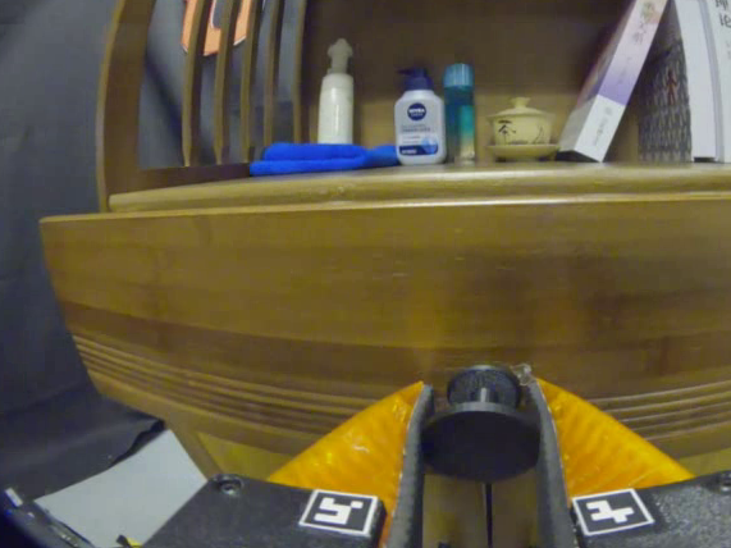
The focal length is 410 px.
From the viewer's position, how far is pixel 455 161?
48.9cm

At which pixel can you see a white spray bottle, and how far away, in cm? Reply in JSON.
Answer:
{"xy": [336, 97], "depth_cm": 48.6}

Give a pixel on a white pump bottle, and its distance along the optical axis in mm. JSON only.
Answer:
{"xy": [419, 119], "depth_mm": 468}

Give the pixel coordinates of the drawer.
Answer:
(494, 295)

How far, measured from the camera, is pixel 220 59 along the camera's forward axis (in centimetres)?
35.8

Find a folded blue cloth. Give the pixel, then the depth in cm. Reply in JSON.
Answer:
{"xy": [315, 158], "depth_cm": 41.9}

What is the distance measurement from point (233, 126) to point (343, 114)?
0.152m

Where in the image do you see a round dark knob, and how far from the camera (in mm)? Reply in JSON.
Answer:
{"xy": [481, 429], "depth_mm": 112}

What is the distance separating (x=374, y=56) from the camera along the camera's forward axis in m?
0.499

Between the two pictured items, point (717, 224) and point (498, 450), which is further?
point (717, 224)

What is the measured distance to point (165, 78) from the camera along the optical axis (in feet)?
3.063

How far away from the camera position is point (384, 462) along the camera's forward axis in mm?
104

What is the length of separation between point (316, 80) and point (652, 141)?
467mm

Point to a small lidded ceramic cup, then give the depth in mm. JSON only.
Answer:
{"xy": [521, 128], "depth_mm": 399}

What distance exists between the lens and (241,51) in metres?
0.409

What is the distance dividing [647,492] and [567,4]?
0.606 metres

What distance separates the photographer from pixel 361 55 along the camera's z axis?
50.4cm

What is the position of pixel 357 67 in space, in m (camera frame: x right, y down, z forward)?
(-0.029, -0.325, 0.512)

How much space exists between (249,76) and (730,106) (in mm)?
515

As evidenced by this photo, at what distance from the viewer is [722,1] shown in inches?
7.60

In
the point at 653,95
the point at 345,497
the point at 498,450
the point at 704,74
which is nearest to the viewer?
the point at 345,497

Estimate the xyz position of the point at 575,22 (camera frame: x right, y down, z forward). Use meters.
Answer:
(0.255, -0.383, 0.394)

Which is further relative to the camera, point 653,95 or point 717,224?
point 653,95
